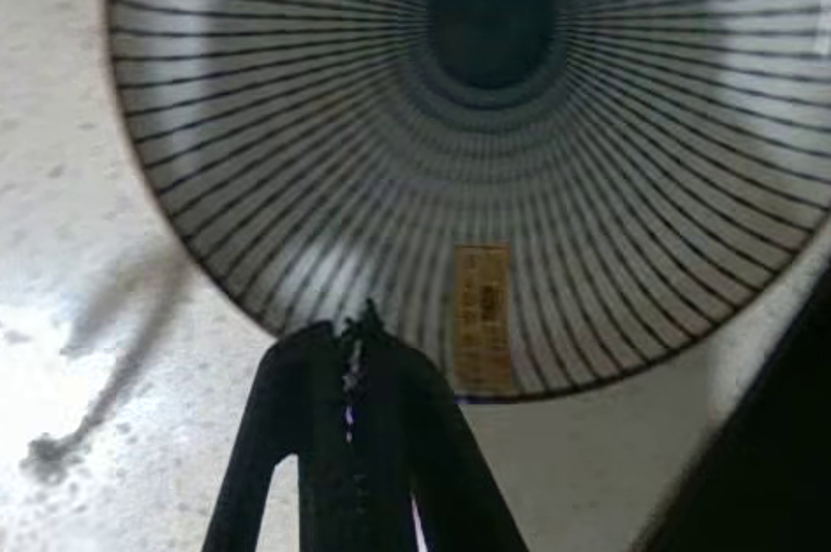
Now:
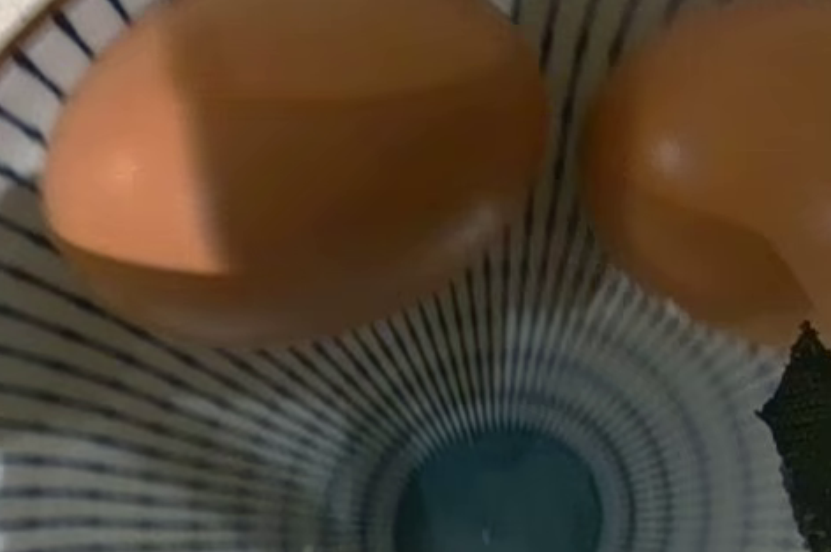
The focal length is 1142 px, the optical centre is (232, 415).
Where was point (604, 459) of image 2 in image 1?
out of view
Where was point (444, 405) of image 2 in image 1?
out of view
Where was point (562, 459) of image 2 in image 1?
out of view
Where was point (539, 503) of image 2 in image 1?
[522, 7]
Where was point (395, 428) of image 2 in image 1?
out of view
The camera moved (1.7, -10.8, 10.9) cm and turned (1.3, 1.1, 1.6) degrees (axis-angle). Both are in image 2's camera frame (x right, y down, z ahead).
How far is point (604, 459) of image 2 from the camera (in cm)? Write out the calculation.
In image 1: out of view, so can't triangulate
Depth by eye ≈ 16.9 cm
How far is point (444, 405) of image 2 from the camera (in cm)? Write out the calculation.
In image 1: out of view, so can't triangulate
Depth by eye ≈ 16.7 cm
